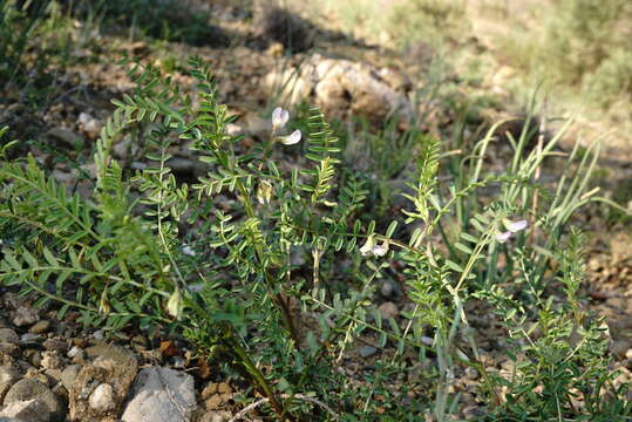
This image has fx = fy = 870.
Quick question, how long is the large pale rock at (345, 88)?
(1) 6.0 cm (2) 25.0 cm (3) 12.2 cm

2

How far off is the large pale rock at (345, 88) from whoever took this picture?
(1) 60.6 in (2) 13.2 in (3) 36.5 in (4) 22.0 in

1

